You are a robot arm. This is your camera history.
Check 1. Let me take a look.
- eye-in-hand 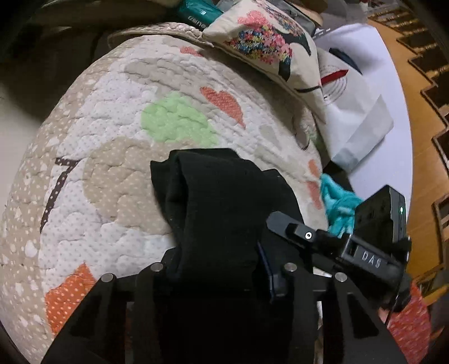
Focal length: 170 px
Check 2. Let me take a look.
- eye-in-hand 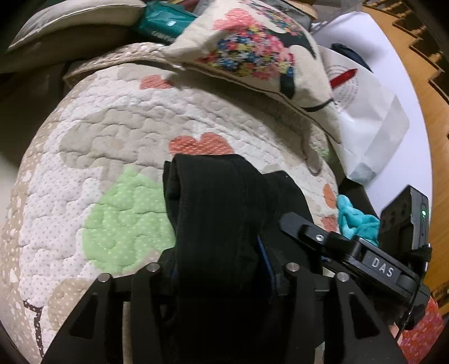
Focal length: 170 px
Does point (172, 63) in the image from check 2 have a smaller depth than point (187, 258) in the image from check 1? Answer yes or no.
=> no
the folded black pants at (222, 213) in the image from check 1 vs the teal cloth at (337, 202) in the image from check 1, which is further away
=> the teal cloth
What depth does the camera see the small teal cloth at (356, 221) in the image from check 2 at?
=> 346 mm
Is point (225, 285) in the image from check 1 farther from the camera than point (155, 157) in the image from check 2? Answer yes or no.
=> no
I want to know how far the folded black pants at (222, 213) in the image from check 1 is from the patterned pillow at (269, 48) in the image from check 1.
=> 338 mm
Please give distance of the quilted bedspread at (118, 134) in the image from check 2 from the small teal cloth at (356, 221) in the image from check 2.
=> 515 mm
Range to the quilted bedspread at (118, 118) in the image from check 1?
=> 132 mm
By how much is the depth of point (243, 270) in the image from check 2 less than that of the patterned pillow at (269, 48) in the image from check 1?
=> 162 mm
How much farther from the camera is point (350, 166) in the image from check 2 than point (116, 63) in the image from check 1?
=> 271 mm
